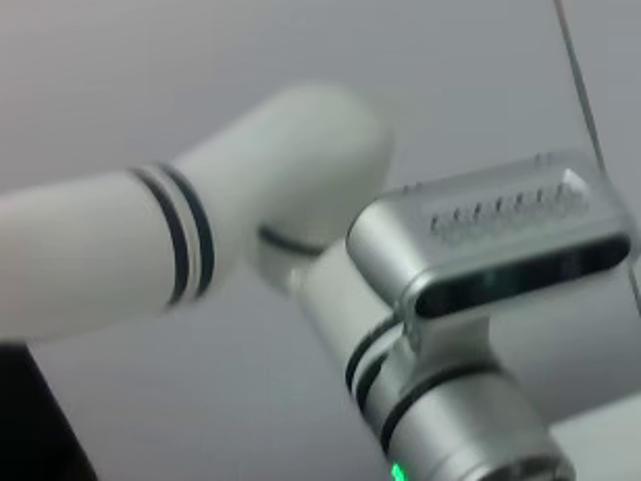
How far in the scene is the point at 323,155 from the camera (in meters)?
0.583

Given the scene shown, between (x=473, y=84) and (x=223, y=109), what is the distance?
0.498 feet

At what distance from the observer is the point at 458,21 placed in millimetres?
756

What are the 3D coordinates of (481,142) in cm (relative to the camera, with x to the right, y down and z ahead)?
(10.1, -6.1, 78.7)

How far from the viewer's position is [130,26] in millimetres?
760

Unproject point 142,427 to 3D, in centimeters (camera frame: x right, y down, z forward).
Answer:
(-12.2, 12.9, 88.0)

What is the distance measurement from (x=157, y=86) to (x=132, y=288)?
10.96 inches

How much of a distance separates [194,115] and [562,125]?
22.6cm

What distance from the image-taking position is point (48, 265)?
1.618ft

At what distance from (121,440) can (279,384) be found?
0.118 metres

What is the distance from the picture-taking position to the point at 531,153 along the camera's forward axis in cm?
78.9

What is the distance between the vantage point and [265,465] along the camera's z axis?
89.2 centimetres

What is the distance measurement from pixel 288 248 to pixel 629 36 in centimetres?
29.8

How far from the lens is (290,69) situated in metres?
0.768

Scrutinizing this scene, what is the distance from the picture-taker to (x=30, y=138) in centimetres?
78.8

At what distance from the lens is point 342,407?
2.858ft

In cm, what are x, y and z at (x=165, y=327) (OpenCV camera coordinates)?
(-10.2, 5.8, 84.6)

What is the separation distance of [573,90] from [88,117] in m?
0.293
